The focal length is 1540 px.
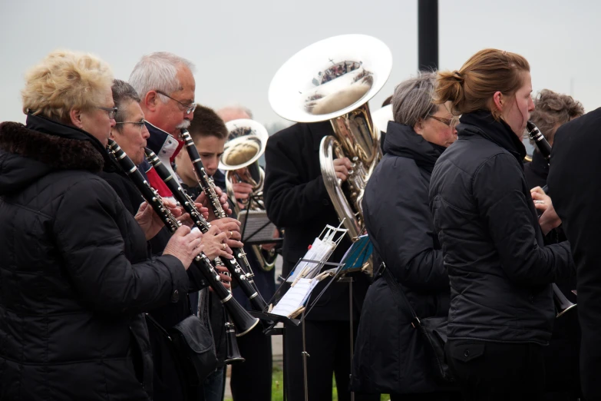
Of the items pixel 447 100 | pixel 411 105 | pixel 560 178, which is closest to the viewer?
pixel 560 178

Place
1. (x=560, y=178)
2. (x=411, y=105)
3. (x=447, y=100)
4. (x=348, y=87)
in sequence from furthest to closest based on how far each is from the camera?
(x=348, y=87) → (x=411, y=105) → (x=447, y=100) → (x=560, y=178)

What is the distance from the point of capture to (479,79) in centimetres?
543

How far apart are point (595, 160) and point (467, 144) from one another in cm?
106

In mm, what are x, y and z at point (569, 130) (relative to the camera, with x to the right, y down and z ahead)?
(784, -203, 4484)

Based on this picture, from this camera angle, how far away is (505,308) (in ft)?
16.8

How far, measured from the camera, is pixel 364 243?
22.8 ft

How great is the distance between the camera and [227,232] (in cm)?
646

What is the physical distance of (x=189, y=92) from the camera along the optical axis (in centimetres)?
703

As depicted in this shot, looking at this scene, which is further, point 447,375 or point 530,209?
point 447,375

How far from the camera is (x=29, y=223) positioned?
4699 mm

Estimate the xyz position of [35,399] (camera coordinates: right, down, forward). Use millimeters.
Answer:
(-813, 611, 4719)

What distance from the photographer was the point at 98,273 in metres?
4.66

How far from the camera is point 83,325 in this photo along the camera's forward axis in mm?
4781

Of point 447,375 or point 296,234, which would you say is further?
point 296,234

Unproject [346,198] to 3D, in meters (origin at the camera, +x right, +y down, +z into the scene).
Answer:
(0.25, -0.01, 8.20)

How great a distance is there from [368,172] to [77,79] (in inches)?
134

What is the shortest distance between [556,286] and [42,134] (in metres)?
2.95

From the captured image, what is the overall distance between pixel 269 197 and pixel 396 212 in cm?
241

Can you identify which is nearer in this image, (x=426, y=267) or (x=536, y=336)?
(x=536, y=336)

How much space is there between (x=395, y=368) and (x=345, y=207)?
5.40 ft

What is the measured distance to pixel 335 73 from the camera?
841cm

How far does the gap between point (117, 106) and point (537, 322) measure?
6.15 ft
